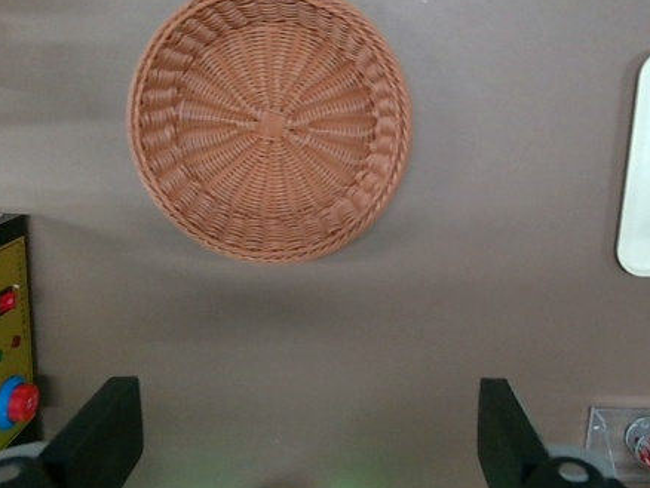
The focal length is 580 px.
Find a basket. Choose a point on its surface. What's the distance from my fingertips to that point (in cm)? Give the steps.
Where the fingertips would meet: at (314, 387), depth ~ 16.3 cm
Basket: at (272, 120), depth ~ 63.3 cm
Forward = object depth - fingertip depth = 63.3 - 16.3 = 47.0 cm
Right of the fingertips ~ -8.1 cm
Down from the fingertips ~ -14.3 cm
Distance = sqrt(forward**2 + right**2 + down**2) = sqrt(47.0**2 + (-8.1)**2 + (-14.3)**2) = 49.8 cm
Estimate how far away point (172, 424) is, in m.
0.725
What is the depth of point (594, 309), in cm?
70.2
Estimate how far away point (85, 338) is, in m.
0.699
